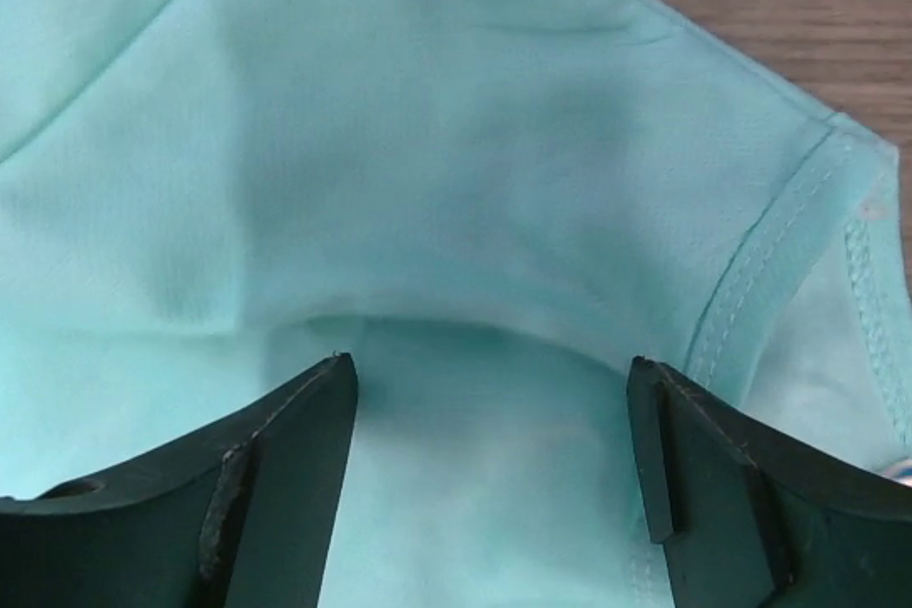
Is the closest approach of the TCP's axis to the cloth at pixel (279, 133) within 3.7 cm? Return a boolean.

False

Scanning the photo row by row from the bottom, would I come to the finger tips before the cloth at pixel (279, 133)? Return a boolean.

True

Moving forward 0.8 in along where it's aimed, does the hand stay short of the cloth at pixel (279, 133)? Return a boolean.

True

